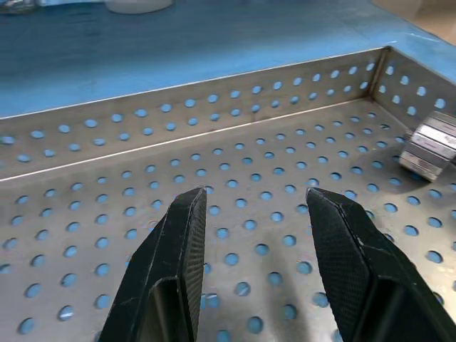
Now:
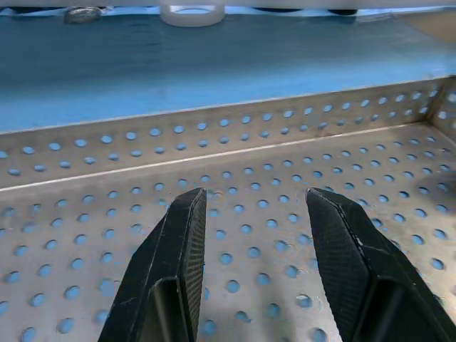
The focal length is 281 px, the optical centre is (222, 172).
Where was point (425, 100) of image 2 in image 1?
[363, 74]
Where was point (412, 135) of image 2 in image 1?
[352, 112]
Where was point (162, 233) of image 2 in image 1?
on the gripper
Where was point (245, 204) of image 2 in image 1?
[164, 199]
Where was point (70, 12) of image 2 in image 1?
[7, 4]
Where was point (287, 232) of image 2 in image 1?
[204, 225]
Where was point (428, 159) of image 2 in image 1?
[366, 136]
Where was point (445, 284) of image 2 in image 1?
hidden
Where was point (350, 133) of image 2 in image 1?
[287, 114]
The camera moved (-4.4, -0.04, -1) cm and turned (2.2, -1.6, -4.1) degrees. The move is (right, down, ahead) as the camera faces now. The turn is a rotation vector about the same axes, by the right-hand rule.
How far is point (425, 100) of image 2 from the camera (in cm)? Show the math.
Match in image 1: (363, 74)
Lens distortion: small
Without the rotation = (363, 74) rotated by (-2.2, 1.6, 4.1) degrees = (378, 95)
Parallax in x = 378 − 425 = -47 px
Pixels from centre = 378 − 222 = 156 px
Depth = (focal length × move right − pixels from centre × move ahead) / parallax = (281 × (-4.4) − 156 × (-1)) / (-47) = (-1236.4 − (-156)) / (-47) = -1080.4 / (-47) = 23.0 cm
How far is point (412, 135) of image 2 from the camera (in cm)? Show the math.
Match in image 1: (352, 112)
Lens distortion: small
Without the rotation = (352, 112) rotated by (-2.2, 1.6, 4.1) degrees = (364, 132)
Parallax in x = 364 − 412 = -48 px
Pixels from centre = 364 − 222 = 142 px
Depth = (focal length × move right − pixels from centre × move ahead) / parallax = (281 × (-4.4) − 142 × (-1)) / (-48) = (-1236.4 − (-142)) / (-48) = -1094.4 / (-48) = 22.8 cm
